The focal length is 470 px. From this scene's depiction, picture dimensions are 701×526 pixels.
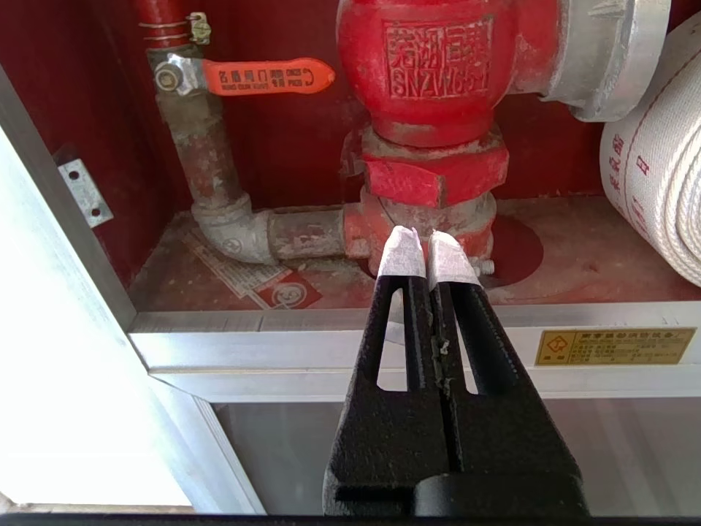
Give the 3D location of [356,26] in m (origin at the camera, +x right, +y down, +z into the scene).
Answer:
(0.003, -0.117, 0.235)

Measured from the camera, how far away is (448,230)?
0.300m

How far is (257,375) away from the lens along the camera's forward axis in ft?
1.081

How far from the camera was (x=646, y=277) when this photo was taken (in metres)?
0.306

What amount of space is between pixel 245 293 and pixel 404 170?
0.151m

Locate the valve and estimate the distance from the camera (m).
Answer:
(437, 69), 0.229 m

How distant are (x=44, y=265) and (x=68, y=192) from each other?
0.164 feet

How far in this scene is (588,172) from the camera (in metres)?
0.385

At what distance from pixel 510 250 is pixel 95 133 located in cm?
30.9

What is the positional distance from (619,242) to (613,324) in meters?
0.097

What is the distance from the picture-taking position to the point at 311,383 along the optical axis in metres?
0.332

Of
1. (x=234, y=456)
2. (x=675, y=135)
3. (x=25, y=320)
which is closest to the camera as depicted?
(x=675, y=135)

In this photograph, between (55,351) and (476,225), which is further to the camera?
(55,351)

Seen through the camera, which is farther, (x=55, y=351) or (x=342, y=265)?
(x=55, y=351)

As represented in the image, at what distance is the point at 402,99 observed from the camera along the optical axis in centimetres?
24.2

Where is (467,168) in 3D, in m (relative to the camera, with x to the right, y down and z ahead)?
(0.068, -0.055, 0.270)

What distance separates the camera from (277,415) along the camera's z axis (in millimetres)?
363

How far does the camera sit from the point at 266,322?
31.0 cm
